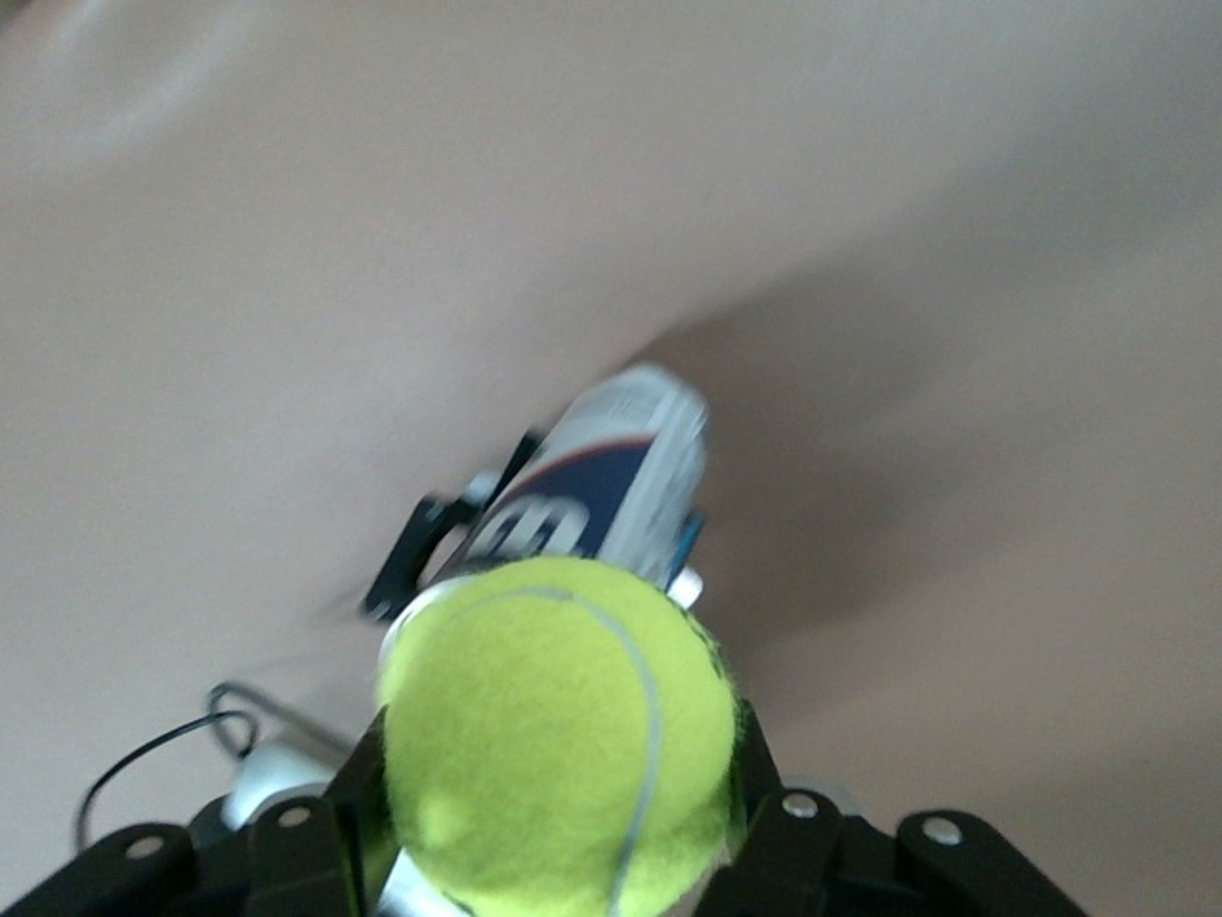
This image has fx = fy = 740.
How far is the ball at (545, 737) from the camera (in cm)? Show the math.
Actual size ≈ 6.2 cm
Edge pixels: (384, 737), (734, 737)
Size in the image = 734 − 384 = 350 px
Depth = focal length × actual size / size in the image = 740 × 6.2 / 350 = 13.1 cm
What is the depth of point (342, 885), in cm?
9.0
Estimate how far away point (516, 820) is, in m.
0.116
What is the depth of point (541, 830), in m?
0.115
